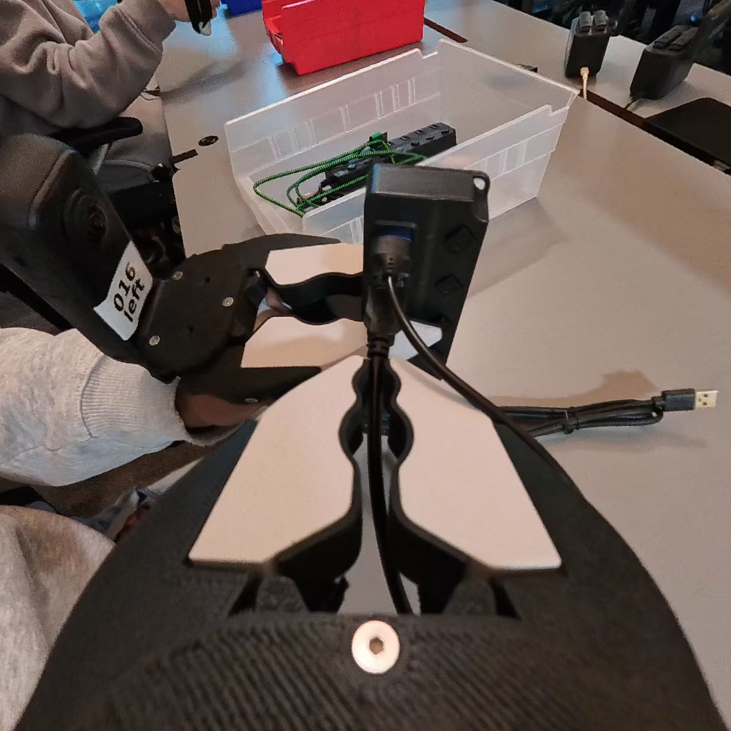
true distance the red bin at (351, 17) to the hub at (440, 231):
83 centimetres.
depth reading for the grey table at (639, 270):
35 centimetres.
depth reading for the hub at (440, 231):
14 centimetres.
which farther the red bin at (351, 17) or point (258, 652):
The red bin at (351, 17).
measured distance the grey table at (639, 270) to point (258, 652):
42 centimetres.
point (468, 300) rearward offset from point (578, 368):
6 centimetres.
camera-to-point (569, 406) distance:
28 centimetres.
